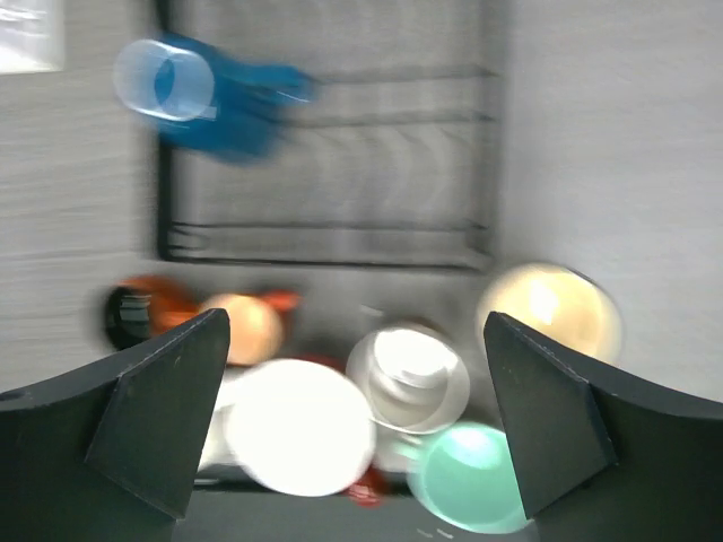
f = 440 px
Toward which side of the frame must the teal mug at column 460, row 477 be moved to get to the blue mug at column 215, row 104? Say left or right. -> left
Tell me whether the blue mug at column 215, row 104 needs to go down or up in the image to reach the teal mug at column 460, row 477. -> down
